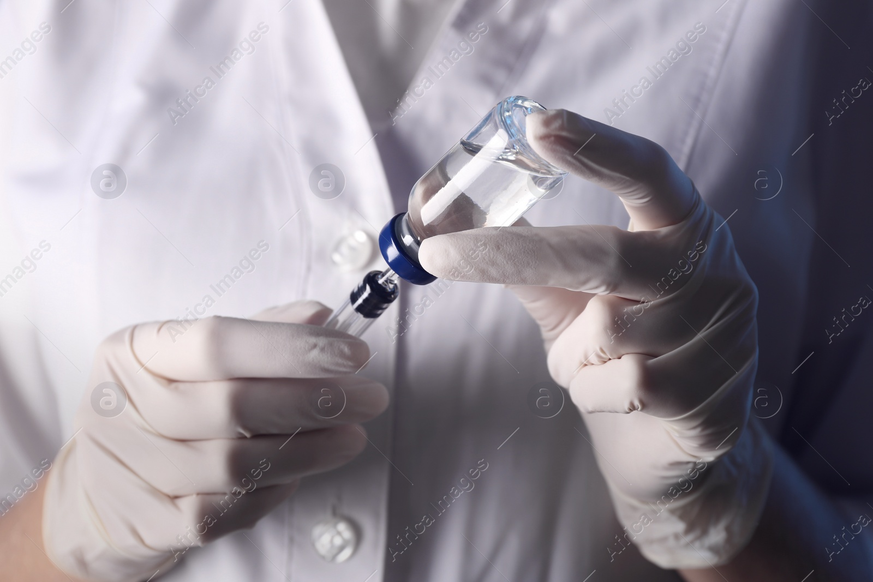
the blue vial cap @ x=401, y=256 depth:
20 centimeters
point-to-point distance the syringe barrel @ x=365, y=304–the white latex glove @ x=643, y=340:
9 centimeters
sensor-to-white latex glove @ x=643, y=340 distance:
21 centimeters
